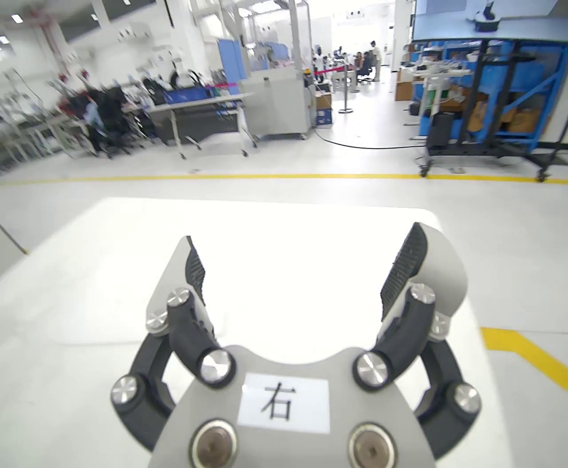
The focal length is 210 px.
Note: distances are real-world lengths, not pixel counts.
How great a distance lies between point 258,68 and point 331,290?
12.352ft

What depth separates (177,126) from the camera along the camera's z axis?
303.0 centimetres

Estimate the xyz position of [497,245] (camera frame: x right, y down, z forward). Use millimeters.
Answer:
(1240, 134, 1167)

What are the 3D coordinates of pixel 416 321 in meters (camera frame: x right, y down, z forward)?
(0.043, 0.032, 0.068)

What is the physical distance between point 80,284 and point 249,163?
94.47 inches

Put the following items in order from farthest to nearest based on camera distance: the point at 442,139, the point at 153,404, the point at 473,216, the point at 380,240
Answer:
the point at 442,139, the point at 473,216, the point at 380,240, the point at 153,404

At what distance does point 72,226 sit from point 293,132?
305.4cm

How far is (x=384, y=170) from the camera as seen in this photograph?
2.115m

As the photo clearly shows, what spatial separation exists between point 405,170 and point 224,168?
2.012m

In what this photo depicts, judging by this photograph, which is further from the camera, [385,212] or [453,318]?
[385,212]

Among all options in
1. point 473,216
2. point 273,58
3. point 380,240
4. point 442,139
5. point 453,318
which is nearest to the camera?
point 453,318

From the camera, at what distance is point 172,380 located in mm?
252

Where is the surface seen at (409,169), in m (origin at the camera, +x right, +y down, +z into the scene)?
(1.239, -0.528, 2.066)

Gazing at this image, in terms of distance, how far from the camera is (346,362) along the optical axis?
57mm

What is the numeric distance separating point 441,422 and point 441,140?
2.538 meters

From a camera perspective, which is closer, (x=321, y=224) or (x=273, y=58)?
(x=321, y=224)

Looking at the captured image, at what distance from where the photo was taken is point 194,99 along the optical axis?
269.9 cm

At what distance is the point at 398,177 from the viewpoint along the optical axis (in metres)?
1.952

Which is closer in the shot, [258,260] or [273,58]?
[258,260]

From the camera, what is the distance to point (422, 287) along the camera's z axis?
78 mm

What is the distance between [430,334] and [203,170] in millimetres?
2892

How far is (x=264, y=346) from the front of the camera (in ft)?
0.888

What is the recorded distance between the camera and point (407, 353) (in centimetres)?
6.2
